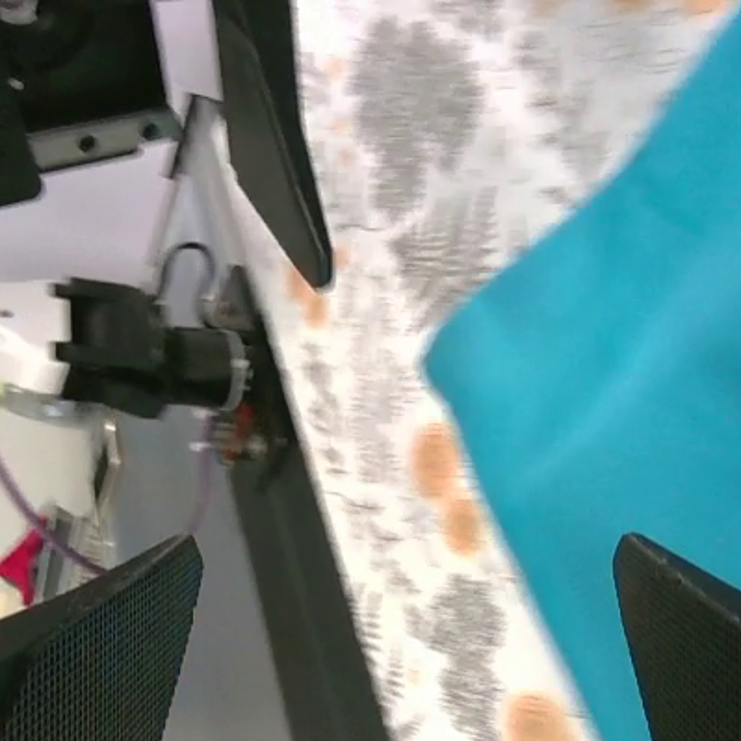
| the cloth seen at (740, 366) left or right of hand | Right. |
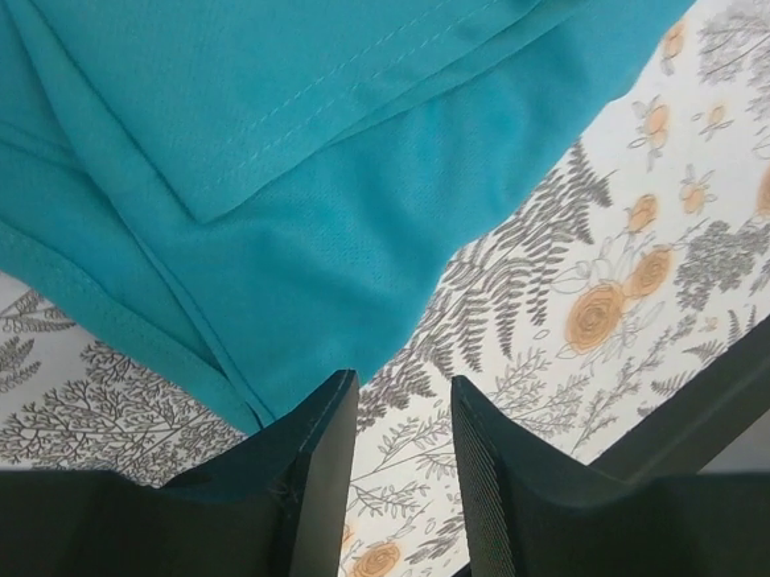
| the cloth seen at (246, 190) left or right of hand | Left. |
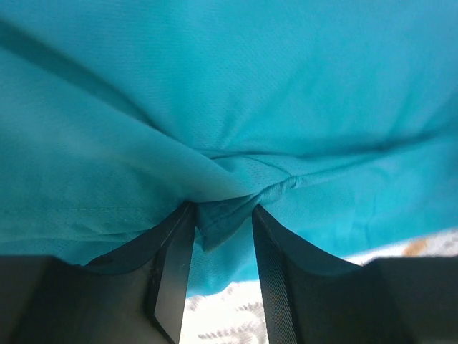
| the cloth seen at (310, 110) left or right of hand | Right. |
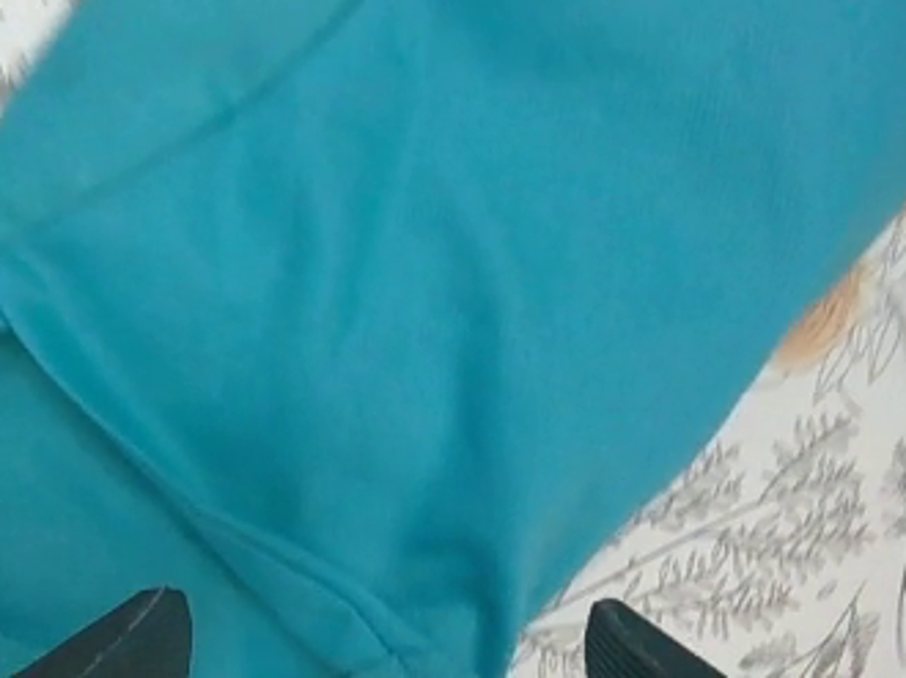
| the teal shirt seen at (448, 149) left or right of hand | Right. |
